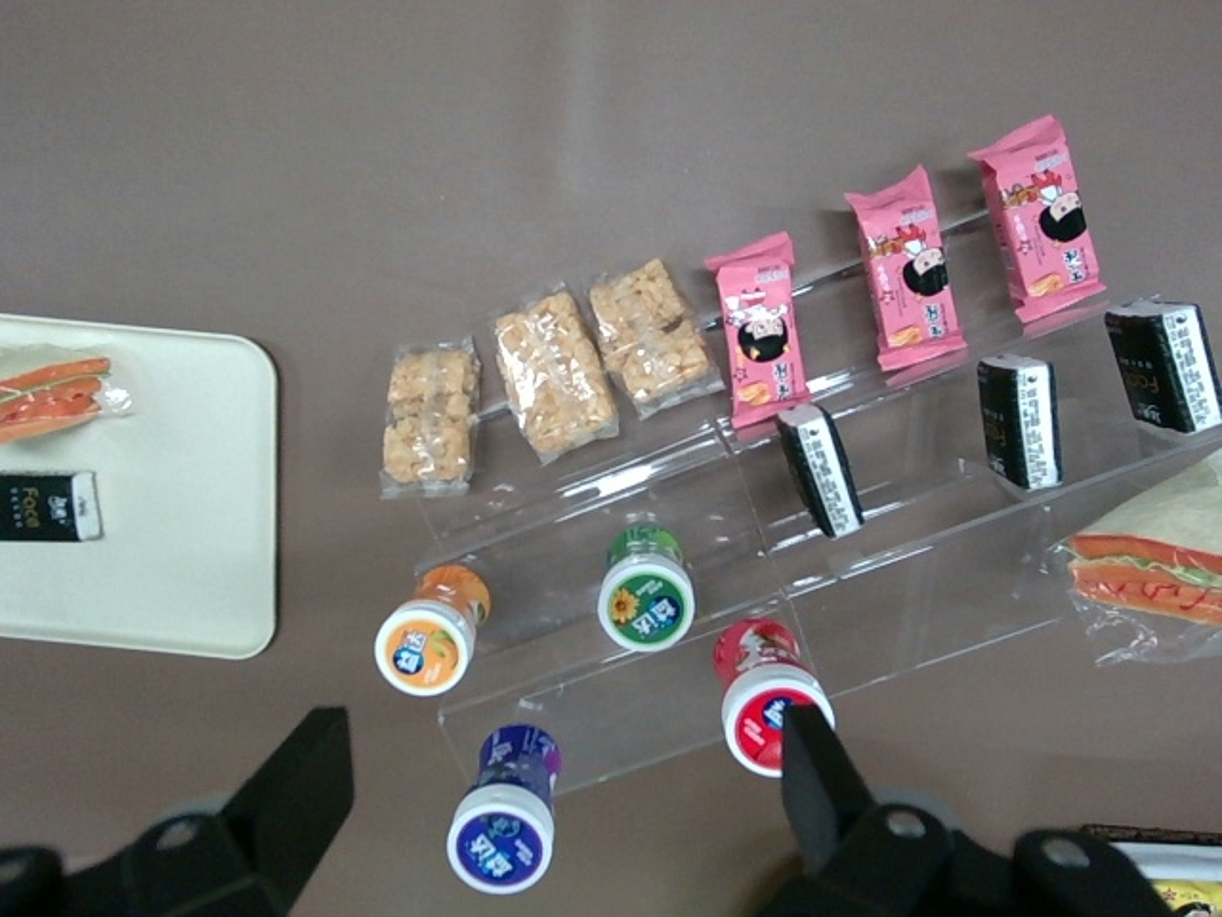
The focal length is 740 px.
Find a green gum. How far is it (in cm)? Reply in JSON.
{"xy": [644, 587], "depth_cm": 42.3}
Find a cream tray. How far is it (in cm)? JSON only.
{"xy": [172, 478], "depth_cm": 58.8}
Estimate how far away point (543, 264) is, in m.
0.552
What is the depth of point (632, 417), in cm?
56.6
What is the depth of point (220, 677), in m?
0.620
